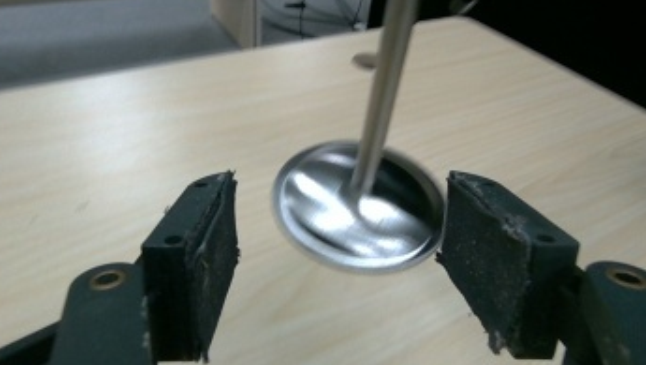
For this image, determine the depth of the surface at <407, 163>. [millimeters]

385 mm

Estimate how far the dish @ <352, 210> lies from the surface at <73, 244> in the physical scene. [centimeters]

20.5 cm

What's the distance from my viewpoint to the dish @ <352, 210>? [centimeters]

32.7 cm

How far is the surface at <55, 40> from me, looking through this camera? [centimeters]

184.5 cm

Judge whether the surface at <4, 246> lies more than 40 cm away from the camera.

No

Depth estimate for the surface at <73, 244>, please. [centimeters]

27.9 cm

